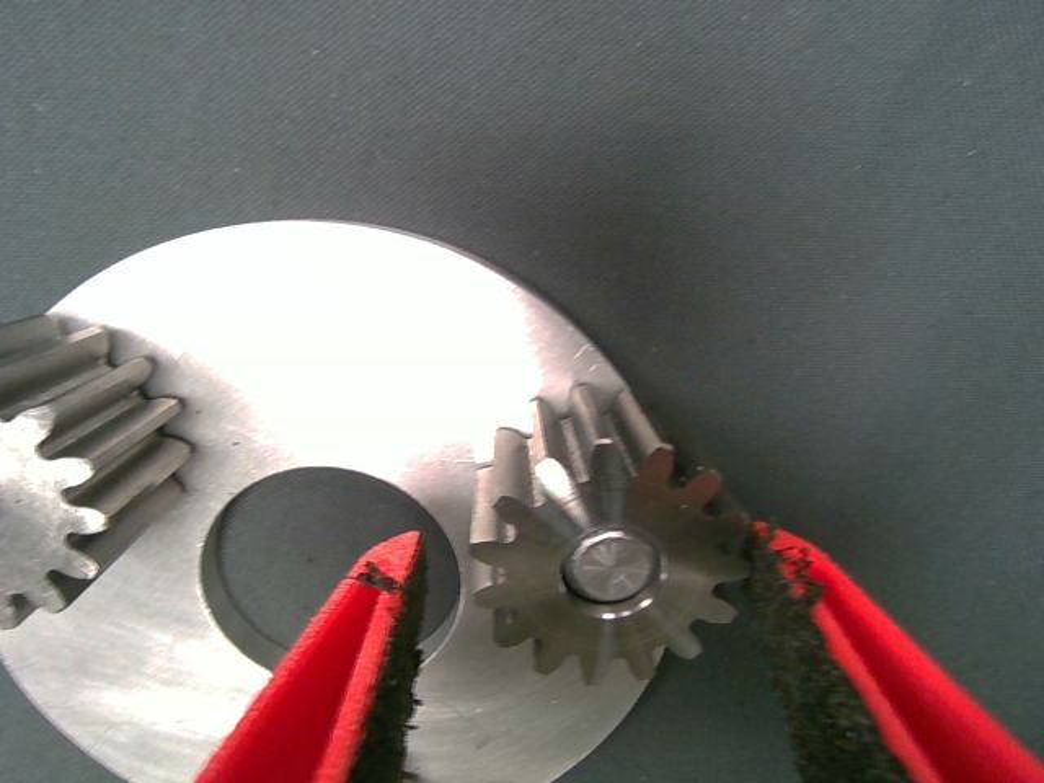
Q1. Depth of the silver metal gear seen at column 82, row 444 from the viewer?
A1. Looks like 9.0 cm.

